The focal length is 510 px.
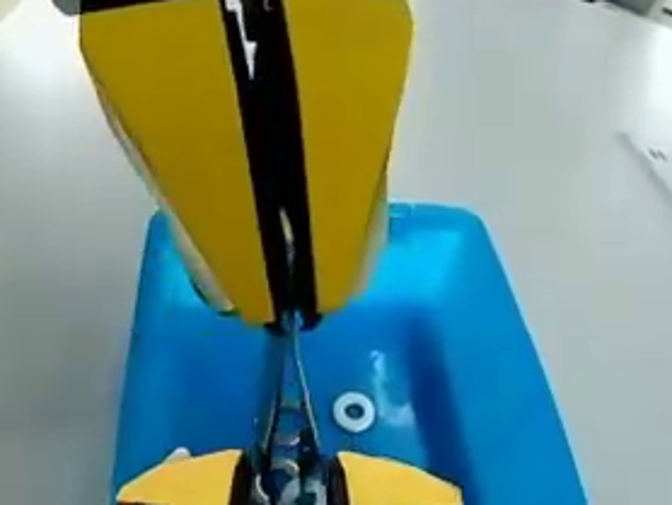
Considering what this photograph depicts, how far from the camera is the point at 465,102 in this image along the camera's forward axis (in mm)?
370

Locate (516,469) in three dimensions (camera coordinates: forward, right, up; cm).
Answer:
(14.5, 5.8, -6.9)

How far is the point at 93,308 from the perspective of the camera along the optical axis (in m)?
0.199

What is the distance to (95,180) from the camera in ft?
0.834

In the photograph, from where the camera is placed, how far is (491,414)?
163 millimetres

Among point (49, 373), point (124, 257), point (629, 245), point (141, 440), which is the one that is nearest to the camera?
point (141, 440)

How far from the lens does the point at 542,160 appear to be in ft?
1.079

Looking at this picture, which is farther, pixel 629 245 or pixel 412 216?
pixel 629 245

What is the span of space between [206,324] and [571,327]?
0.169 m

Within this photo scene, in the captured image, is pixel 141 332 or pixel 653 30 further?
pixel 653 30

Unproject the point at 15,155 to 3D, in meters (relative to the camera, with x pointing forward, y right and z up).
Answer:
(0.260, -0.191, 0.057)

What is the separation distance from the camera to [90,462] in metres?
0.153

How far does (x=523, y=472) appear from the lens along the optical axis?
0.141m

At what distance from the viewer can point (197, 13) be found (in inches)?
2.52

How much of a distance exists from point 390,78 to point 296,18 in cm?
1.6

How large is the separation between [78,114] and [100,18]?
27.7 cm

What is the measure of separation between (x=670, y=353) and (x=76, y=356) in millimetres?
281

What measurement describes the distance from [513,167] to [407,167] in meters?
0.076

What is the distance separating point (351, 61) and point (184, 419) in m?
0.145

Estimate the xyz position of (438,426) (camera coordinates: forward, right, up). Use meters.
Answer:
(0.182, 0.039, -0.065)

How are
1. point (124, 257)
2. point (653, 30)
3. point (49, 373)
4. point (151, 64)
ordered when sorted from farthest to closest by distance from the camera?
point (653, 30)
point (124, 257)
point (49, 373)
point (151, 64)

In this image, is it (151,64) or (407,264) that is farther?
(407,264)

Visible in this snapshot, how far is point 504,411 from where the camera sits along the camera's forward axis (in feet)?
0.516
